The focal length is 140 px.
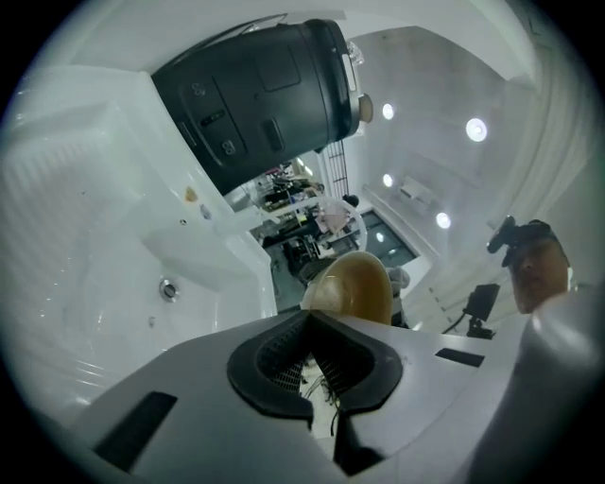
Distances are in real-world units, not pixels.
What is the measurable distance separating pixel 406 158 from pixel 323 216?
405.6 cm

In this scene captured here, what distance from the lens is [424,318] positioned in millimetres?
2572

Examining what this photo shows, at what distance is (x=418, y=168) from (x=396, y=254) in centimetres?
299.6

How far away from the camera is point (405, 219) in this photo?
4.558 m

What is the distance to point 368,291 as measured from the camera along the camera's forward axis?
0.492ft

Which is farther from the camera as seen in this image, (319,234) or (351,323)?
(319,234)

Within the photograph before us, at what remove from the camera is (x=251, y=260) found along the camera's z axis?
46.5cm

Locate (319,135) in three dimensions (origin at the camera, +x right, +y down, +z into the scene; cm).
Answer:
(5.1, -41.2, 48.5)

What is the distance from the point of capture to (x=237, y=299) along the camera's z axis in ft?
1.347

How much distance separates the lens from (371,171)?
5.714 m

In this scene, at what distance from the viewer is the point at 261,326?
0.268 feet

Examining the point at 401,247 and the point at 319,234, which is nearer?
the point at 319,234

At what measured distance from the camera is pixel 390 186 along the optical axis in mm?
4950

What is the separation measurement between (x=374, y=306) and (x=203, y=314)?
439mm

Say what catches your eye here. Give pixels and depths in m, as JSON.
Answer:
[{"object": "bowl", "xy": [354, 284], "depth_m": 0.149}]

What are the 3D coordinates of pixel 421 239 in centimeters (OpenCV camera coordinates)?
(394.1, -5.9, 415.5)

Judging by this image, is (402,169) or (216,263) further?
(402,169)

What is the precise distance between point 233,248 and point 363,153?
653.6cm
